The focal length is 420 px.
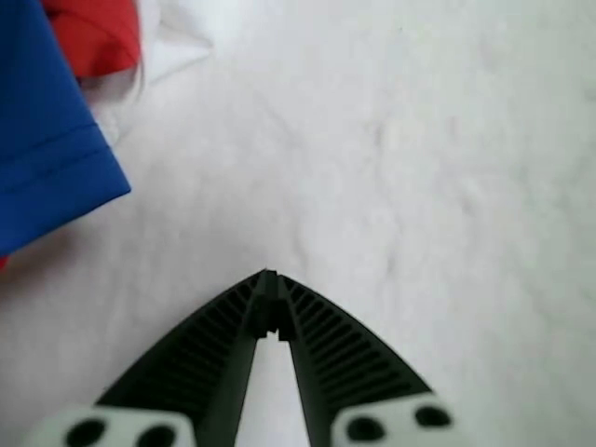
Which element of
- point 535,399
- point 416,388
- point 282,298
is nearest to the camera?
point 416,388

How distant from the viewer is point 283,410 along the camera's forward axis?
0.140 metres

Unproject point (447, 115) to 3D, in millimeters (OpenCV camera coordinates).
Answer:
(51, -37, 143)

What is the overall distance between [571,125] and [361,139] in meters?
0.070

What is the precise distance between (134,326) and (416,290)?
3.76 inches

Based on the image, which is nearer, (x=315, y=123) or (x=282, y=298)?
(x=282, y=298)

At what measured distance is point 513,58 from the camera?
0.470 ft

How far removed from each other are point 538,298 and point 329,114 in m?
0.093

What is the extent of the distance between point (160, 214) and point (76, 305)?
0.042 meters

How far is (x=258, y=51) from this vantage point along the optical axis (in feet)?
0.479

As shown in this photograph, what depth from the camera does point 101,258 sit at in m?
0.144

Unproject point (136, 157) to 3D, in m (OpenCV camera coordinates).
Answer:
(-0.056, -0.023, 0.146)

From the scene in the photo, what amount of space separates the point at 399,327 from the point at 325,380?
63 millimetres

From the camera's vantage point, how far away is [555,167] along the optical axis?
0.141m

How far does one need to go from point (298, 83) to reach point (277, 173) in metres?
0.032

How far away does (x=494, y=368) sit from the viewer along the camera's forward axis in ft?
0.453

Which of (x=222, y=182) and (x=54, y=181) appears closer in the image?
(x=54, y=181)

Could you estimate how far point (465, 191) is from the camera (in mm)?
141

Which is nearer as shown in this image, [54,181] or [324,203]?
[54,181]

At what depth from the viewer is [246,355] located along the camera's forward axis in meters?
0.103

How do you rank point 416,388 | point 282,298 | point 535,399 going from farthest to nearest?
point 535,399 > point 282,298 > point 416,388

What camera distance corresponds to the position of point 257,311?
111mm

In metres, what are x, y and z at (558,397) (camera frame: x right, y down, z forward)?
(0.085, 0.057, 0.137)
